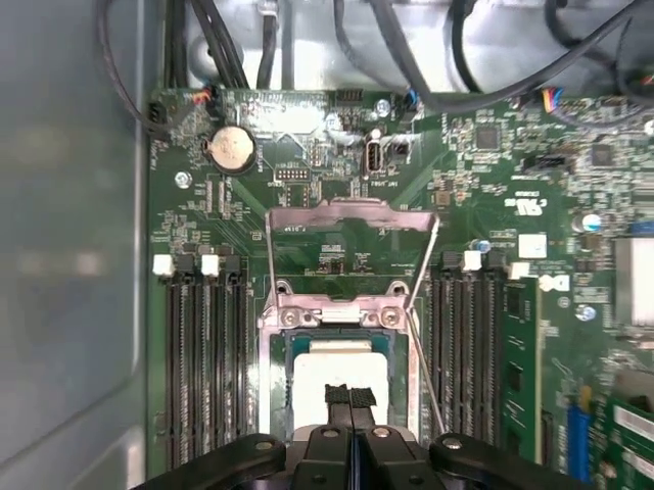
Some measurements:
From the camera's point of view, is the green memory stick seen at x=519, y=356 or the surface at x=29, y=442 farther away?
the green memory stick seen at x=519, y=356
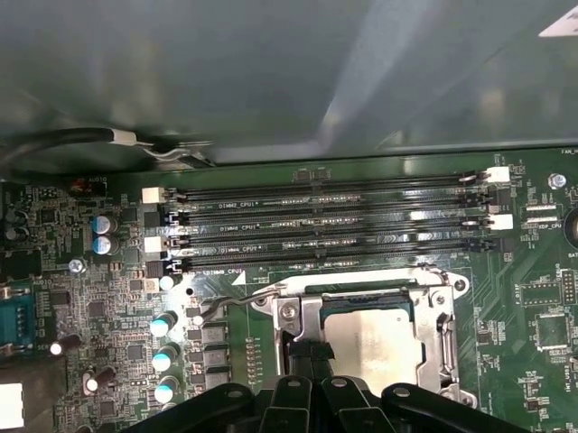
From the camera's point of view, is the surface at x=573, y=95 or the motherboard socket seen at x=444, y=316 farther away?
the motherboard socket seen at x=444, y=316
